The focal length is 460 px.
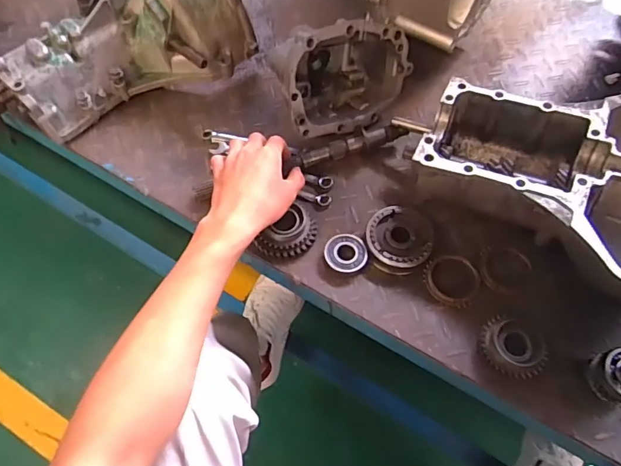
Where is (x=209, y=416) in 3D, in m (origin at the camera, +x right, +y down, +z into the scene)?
(-0.094, 0.172, 0.425)

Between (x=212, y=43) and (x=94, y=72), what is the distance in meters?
0.15

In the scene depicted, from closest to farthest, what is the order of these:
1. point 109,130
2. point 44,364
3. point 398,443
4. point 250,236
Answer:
point 250,236 < point 109,130 < point 398,443 < point 44,364

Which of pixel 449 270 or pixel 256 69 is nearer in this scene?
pixel 449 270

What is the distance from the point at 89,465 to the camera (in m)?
0.33

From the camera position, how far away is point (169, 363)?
38.6 centimetres

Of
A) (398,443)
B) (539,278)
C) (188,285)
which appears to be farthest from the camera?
(398,443)

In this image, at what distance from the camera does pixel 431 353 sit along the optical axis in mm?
491

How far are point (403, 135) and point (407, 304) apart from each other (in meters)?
0.22

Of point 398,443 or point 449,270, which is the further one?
point 398,443

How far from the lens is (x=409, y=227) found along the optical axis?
540mm

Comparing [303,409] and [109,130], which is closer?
[109,130]

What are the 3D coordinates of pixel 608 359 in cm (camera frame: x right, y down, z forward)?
(28.7, 12.3, 44.1)

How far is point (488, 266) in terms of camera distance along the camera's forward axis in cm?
53.7

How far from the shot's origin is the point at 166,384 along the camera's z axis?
385 mm

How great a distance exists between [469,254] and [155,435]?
0.39 metres

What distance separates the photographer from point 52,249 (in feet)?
3.81

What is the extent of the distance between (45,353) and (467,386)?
3.563ft

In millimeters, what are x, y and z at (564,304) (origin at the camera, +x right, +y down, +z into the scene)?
(276, 78, 501)

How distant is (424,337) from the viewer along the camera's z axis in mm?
499

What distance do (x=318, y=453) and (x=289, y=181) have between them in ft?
2.48

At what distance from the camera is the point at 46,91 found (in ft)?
1.87

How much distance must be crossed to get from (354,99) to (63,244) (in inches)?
34.60
